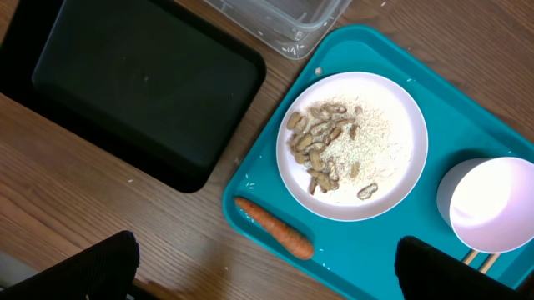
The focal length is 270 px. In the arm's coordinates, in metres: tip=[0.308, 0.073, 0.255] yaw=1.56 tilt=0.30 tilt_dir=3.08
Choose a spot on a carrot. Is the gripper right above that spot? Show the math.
Carrot: at (294, 241)
Where the gripper would land: (264, 146)
Gap right in the picture ≈ 0.039 m
Gap up in the picture ≈ -0.121 m
Picture right, in the arm's axes = (cos(yaw), sin(yaw)) = (cos(1.56), sin(1.56)) = (0.011, 1.000)
Picture up, in the arm's axes = (-sin(yaw), cos(yaw)) = (-1.000, 0.011)
Move = gap right × picture right + gap up × picture up = 0.039 × (0.011, 1.000) + (-0.121) × (-1.000, 0.011) = (0.121, 0.038) m
New position = tip + move = (0.308, 0.073) + (0.121, 0.038) = (0.429, 0.111) m
Length of the move = √(0.121² + 0.038²) = 0.127 m
Lined up (within 0.02 m)? 0.127 ≥ 0.02, so no
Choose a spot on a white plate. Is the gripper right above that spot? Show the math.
White plate: at (353, 82)
Where the gripper would land: (264, 146)
Gap right in the picture ≈ 0.108 m
Gap up in the picture ≈ 0.081 m
Picture right, in the arm's axes = (cos(yaw), sin(yaw)) = (cos(1.56), sin(1.56)) = (0.011, 1.000)
Picture up, in the arm's axes = (-sin(yaw), cos(yaw)) = (-1.000, 0.011)
Move = gap right × picture right + gap up × picture up = 0.108 × (0.011, 1.000) + 0.081 × (-1.000, 0.011) = (-0.080, 0.109) m
New position = tip + move = (0.308, 0.073) + (-0.080, 0.109) = (0.228, 0.182) m
Length of the move = √((-0.080)² + 0.109²) = 0.135 m
Lined up (within 0.02 m)? 0.135 ≥ 0.02, so no
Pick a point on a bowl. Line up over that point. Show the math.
Bowl: at (486, 187)
Where the gripper would land: (264, 146)
Gap right in the picture ≈ 0.291 m
Gap up in the picture ≈ -0.049 m
Picture right, in the arm's axes = (cos(yaw), sin(yaw)) = (cos(1.56), sin(1.56)) = (0.011, 1.000)
Picture up, in the arm's axes = (-sin(yaw), cos(yaw)) = (-1.000, 0.011)
Move = gap right × picture right + gap up × picture up = 0.291 × (0.011, 1.000) + (-0.049) × (-1.000, 0.011) = (0.052, 0.290) m
New position = tip + move = (0.308, 0.073) + (0.052, 0.290) = (0.360, 0.363) m
Length of the move = √(0.052² + 0.290²) = 0.295 m
Lined up already (within 0.02 m)? 0.295 ≥ 0.02, so no
